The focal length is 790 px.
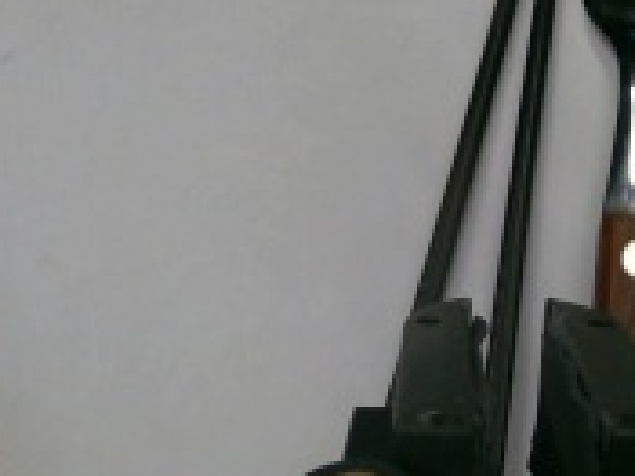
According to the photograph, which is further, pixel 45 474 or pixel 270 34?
pixel 270 34

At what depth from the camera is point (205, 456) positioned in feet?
0.466

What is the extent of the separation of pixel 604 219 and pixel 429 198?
35mm

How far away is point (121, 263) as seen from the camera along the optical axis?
16.6cm

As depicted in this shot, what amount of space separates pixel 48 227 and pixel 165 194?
25 millimetres

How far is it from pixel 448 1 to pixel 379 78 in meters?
0.025

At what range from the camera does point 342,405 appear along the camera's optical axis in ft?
0.462

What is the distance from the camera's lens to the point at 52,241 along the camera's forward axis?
173mm

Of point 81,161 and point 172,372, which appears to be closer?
point 172,372

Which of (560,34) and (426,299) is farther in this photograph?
(560,34)

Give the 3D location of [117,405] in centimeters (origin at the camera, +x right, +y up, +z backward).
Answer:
(-3.6, -3.1, -15.1)

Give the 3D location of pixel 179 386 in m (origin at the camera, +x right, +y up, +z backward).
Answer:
(-0.025, -0.028, -0.150)

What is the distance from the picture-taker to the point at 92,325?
0.160 meters

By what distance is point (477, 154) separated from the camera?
0.159m

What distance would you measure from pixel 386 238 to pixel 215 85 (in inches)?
2.23

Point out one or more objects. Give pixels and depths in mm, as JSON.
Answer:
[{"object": "chopsticks", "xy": [524, 143], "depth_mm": 156}]

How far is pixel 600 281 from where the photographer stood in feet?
0.440

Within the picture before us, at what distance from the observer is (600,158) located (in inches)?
6.04
